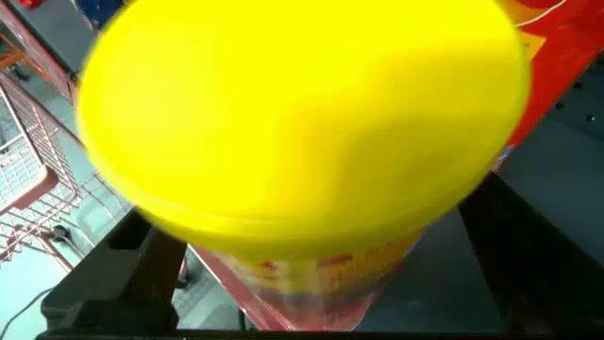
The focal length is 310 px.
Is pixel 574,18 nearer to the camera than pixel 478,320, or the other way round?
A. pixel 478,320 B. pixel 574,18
B

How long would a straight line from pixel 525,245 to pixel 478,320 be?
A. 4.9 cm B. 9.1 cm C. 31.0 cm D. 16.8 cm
D

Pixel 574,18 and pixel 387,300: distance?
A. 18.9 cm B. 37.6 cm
A

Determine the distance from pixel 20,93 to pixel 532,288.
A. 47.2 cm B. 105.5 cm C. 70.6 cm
B

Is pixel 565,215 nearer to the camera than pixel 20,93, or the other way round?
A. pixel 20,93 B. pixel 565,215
B

